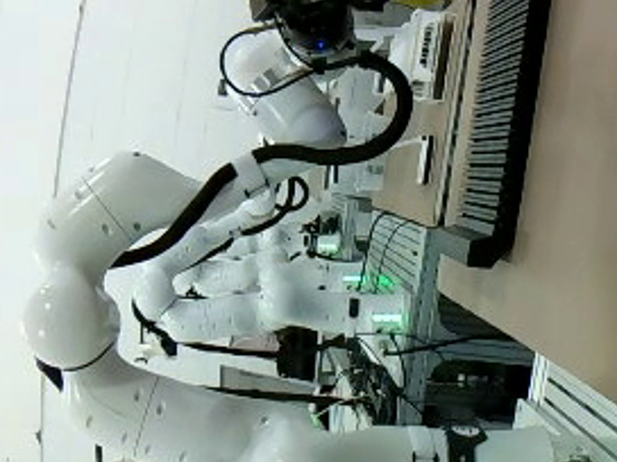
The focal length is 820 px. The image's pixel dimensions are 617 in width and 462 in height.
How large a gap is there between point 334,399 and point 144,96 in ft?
9.306

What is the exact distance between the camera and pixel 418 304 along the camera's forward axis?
2.101 meters

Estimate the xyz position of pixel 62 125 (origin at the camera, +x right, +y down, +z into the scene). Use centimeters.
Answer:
(-152.5, -66.5, 487.4)

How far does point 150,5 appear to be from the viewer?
481.1 cm

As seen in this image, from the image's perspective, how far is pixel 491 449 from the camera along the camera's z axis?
0.990 m

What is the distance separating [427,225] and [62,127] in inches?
133.76

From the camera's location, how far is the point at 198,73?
4.904 m

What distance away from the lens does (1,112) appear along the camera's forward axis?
4823mm

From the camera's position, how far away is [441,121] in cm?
206.2

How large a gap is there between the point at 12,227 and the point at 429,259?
361.0cm

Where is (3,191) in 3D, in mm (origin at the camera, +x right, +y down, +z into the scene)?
(-1922, -280, 4900)

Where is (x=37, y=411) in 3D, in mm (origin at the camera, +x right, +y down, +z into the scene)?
(-1826, 1141, 5134)

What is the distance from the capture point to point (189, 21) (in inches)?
190.97

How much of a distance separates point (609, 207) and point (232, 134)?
4445 mm

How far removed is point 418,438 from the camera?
100.2 cm

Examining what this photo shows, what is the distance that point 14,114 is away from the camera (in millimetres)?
4830
